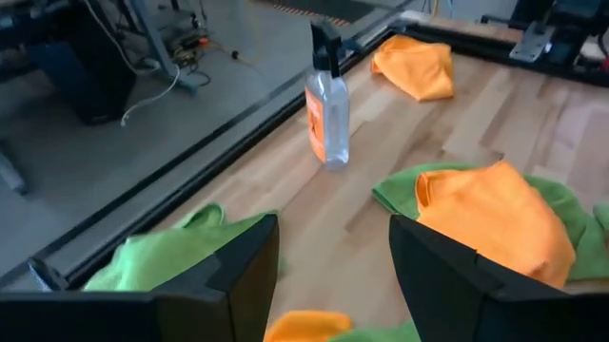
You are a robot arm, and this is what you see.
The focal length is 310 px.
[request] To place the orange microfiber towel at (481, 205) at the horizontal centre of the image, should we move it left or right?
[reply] Left.
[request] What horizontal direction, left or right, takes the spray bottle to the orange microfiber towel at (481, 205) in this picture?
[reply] Right.
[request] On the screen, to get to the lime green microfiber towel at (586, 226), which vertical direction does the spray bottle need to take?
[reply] Down.
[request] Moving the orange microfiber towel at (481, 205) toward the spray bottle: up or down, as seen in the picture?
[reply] Up.
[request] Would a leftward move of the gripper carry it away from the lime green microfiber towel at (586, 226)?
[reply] Yes.
